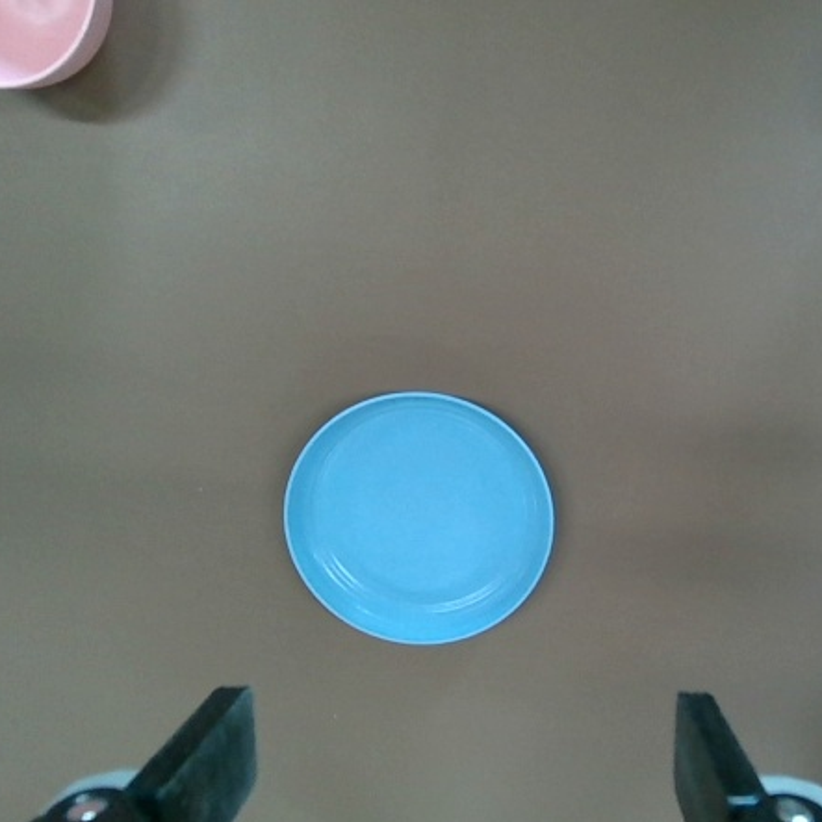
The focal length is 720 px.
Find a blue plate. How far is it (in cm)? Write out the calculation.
Pixel: (416, 505)
Edge pixels: (284, 517), (552, 517)
Size in pixels = 552 - 284 = 268 px
Actual size ≈ 20.2 cm
Depth = focal length · actual size / size in pixels = 720 · 20.2 / 268 = 54.3 cm
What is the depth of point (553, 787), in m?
0.621
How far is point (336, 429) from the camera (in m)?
0.527
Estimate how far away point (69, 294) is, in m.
0.511
